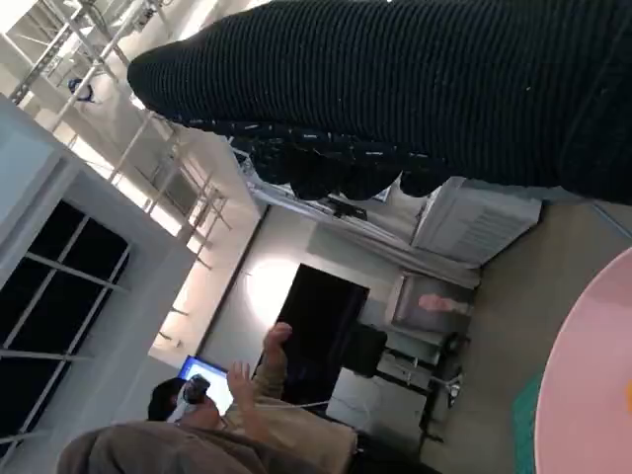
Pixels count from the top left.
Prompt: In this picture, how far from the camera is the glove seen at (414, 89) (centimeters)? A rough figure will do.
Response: approx. 7 cm

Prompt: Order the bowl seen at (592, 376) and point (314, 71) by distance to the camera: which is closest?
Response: point (314, 71)

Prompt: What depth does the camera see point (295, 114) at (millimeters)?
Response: approx. 82 mm

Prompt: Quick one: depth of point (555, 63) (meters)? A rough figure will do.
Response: approx. 0.06 m

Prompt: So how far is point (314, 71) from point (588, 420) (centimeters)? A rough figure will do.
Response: approx. 28 cm

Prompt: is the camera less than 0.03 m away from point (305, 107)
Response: nope

